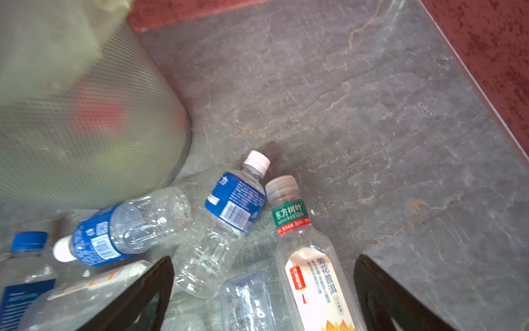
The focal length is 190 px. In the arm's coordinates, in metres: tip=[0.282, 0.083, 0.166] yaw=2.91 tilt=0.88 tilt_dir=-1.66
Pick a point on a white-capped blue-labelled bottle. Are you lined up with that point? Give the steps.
White-capped blue-labelled bottle: at (120, 232)
Going straight down, the gripper lands at: (277, 255)
Error right in the picture ≈ -0.178 m
Error up in the picture ≈ 0.023 m
Picture right, in the arm's axes = (cos(yaw), sin(yaw)) = (cos(2.91), sin(2.91)) = (-0.973, 0.230)
Picture up, in the arm's axes = (-sin(yaw), cos(yaw)) = (-0.230, -0.973)
Move = error right × picture right + error up × picture up = -0.178 × (-0.973, 0.230) + 0.023 × (-0.230, -0.973) = (0.168, -0.063) m
Goal = tip + move = (0.282, 0.083) + (0.168, -0.063) = (0.450, 0.020) m
Length of the move = √(0.168² + (-0.063)²) = 0.179 m
Lined up (within 0.02 m)? 0.179 ≥ 0.02, so no
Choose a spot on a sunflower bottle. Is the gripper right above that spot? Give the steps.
Sunflower bottle: at (320, 301)
Going straight down, the gripper lands at: (277, 255)
Error right in the picture ≈ 0.038 m
Error up in the picture ≈ -0.034 m
Picture right, in the arm's axes = (cos(yaw), sin(yaw)) = (cos(2.91), sin(2.91)) = (-0.973, 0.230)
Picture up, in the arm's axes = (-sin(yaw), cos(yaw)) = (-0.230, -0.973)
Move = error right × picture right + error up × picture up = 0.038 × (-0.973, 0.230) + (-0.034) × (-0.230, -0.973) = (-0.029, 0.042) m
Goal = tip + move = (0.282, 0.083) + (-0.029, 0.042) = (0.253, 0.125) m
Length of the move = √((-0.029)² + 0.042²) = 0.051 m
Lined up (within 0.02 m)? 0.051 ≥ 0.02, so no
